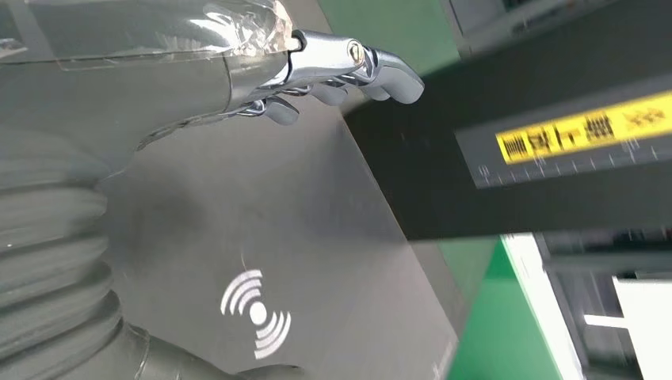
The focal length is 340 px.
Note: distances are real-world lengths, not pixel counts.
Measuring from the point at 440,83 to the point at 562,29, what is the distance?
0.255 feet

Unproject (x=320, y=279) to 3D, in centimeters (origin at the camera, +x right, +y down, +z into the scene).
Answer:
(-1.3, 6.8, 27.0)

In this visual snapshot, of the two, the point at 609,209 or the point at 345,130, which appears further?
the point at 345,130

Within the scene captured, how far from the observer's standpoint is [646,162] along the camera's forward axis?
0.200 metres

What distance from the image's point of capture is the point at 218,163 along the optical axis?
221 millimetres

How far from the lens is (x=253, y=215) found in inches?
9.23

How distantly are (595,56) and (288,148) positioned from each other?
201mm

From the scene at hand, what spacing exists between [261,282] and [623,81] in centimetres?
24.6

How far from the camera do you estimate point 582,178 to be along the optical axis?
0.224m

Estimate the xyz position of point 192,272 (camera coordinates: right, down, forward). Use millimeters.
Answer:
(-84, 47, 200)

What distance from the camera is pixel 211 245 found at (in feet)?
0.691

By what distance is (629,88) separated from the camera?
0.186m

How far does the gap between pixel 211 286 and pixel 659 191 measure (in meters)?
0.276

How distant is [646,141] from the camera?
19.5 cm

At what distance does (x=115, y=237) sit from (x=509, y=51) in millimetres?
249

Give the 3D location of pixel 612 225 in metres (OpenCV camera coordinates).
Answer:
(0.186, 0.022, 0.229)

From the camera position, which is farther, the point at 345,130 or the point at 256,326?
the point at 345,130

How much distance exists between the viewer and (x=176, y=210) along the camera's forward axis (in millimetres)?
198

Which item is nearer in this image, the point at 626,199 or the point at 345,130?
the point at 626,199

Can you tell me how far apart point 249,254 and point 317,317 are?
7.7 centimetres

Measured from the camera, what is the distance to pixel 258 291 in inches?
9.04
